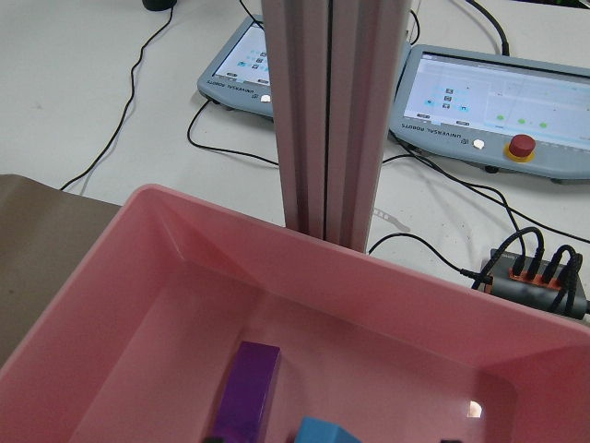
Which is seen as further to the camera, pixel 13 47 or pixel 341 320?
pixel 13 47

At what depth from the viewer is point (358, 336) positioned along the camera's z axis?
1.156ft

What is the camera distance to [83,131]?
2.211 ft

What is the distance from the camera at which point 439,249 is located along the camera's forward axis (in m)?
0.523

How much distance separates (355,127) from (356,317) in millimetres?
182

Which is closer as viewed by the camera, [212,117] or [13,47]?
[212,117]

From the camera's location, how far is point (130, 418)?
1.066ft

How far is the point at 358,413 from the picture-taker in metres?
0.320

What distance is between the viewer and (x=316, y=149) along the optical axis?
244 mm

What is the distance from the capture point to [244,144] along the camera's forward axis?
0.640 metres

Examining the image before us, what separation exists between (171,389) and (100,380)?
0.184 ft

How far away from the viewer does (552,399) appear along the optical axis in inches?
10.69

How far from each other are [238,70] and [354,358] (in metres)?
0.515

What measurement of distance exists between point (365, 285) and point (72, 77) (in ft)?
2.302

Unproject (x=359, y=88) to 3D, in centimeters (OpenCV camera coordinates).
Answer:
(3.0, -6.3, 20.4)

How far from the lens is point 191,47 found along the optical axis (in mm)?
782

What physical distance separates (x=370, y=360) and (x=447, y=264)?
19.0 centimetres

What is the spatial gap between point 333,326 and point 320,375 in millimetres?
41

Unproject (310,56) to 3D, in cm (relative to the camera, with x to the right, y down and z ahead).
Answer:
(0.6, -7.5, 19.5)

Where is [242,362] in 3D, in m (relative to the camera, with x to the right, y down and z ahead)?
(-0.039, 0.105, 0.314)

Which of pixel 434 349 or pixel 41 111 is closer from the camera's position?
pixel 434 349

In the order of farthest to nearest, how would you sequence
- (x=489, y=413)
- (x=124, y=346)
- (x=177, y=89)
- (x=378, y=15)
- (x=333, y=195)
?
(x=177, y=89)
(x=124, y=346)
(x=489, y=413)
(x=333, y=195)
(x=378, y=15)

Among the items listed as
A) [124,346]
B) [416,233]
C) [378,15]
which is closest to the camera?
[378,15]
